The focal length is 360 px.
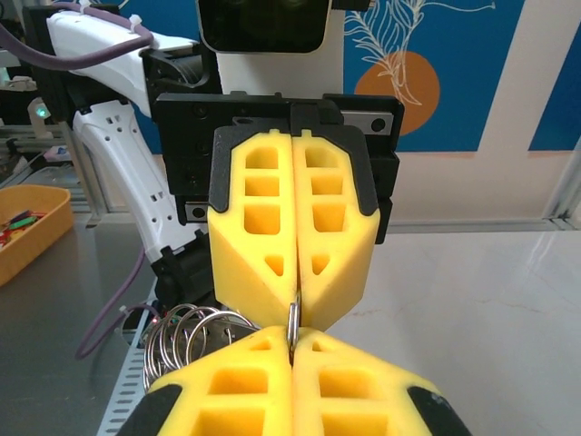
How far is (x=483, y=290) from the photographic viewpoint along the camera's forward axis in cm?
58.3

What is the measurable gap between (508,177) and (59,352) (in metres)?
0.886

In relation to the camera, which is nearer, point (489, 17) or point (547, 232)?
point (489, 17)

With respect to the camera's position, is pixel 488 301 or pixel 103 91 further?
pixel 488 301

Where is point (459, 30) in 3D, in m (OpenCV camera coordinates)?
(0.290, -0.318, 0.599)

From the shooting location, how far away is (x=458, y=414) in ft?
1.369

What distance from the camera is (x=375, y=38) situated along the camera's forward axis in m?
0.600

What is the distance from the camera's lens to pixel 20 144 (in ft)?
3.328

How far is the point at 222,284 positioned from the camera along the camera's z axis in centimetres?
10.6

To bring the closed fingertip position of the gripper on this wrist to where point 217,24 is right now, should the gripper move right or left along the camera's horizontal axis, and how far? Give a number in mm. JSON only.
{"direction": "left", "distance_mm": 27}

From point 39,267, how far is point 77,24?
1.495 feet

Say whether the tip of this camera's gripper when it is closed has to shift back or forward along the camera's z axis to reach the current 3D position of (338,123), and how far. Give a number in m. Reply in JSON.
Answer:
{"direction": "forward", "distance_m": 0.035}

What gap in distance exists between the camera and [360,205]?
104 millimetres

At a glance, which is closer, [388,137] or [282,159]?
[282,159]

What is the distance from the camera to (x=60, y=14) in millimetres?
343

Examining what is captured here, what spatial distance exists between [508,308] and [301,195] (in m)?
0.580

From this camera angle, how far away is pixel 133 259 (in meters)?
0.634

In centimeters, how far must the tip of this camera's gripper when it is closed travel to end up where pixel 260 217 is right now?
3.6

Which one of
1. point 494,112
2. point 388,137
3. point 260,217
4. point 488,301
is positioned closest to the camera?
point 260,217

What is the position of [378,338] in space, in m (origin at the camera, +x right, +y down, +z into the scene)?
(0.127, 0.171, 0.505)

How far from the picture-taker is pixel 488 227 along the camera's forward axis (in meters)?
0.769

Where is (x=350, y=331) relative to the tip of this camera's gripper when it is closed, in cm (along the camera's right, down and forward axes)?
(8.9, 13.0, 42.2)

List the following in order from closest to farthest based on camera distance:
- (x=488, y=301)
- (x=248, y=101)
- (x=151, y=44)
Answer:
(x=248, y=101), (x=151, y=44), (x=488, y=301)

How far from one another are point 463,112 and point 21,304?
83.2 cm

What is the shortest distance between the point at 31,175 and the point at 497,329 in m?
1.055

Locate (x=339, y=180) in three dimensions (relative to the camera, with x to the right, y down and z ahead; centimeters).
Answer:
(1.6, -1.2, 11.2)

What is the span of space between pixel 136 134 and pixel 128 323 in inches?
10.86
